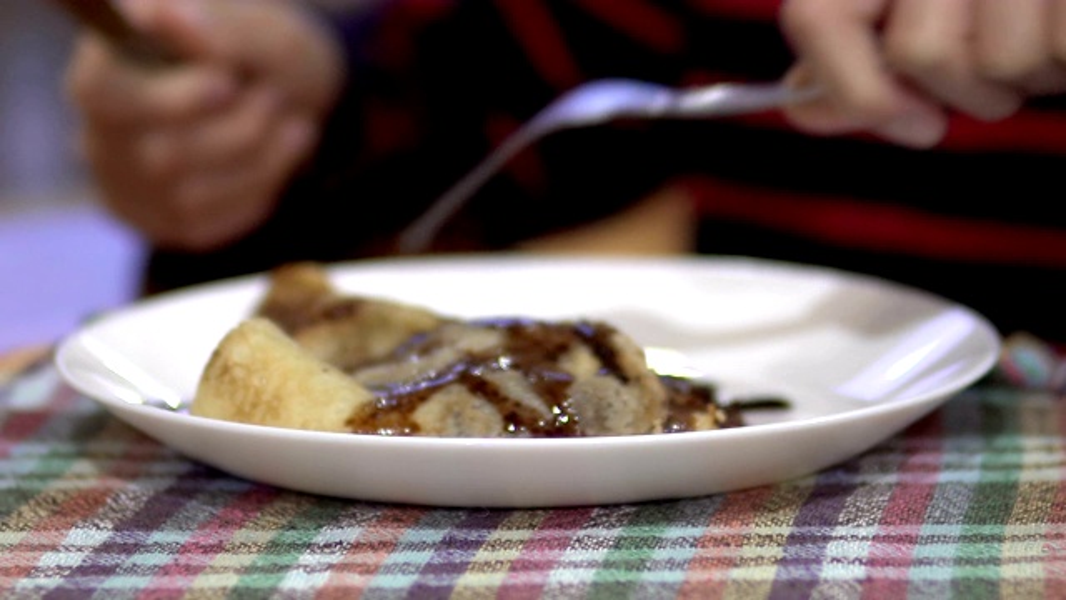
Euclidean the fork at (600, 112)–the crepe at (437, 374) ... 17.7 centimetres
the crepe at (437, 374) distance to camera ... 44.4 centimetres
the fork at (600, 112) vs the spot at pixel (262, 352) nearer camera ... the spot at pixel (262, 352)
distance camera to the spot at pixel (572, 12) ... 80.7 centimetres
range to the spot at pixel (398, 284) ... 58.1 centimetres
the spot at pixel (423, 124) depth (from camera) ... 83.3 centimetres
